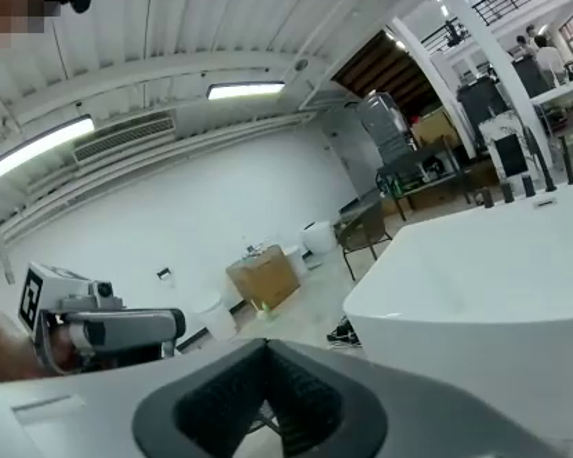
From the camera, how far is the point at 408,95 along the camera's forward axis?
136.82 inches

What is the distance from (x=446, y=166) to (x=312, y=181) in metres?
2.343

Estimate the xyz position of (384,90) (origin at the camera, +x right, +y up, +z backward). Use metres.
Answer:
(1.926, 2.685, -3.496)

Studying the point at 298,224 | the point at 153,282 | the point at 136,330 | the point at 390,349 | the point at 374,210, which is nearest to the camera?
the point at 136,330

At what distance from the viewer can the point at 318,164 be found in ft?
14.058

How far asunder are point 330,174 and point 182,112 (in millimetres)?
3112

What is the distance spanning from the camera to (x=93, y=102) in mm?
1347

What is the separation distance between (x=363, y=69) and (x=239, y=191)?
3181 millimetres

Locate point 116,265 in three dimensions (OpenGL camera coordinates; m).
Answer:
(-2.182, -0.454, -2.163)

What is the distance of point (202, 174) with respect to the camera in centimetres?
299.9

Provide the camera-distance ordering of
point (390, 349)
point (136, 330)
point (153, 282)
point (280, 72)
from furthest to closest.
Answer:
point (280, 72), point (153, 282), point (390, 349), point (136, 330)

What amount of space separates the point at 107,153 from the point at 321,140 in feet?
13.236

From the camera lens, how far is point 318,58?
283.7cm

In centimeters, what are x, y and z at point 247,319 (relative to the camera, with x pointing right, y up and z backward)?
(-48.2, -115.4, -247.7)

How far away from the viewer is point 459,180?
2375 mm

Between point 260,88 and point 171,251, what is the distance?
2.435 meters

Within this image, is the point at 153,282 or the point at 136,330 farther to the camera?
the point at 153,282

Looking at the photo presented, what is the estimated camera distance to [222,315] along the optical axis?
85.49 inches

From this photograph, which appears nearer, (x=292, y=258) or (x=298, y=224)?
(x=292, y=258)

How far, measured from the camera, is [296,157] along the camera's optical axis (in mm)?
4005

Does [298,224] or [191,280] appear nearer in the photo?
[191,280]

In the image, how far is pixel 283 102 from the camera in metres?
3.490

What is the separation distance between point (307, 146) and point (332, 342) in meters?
3.842
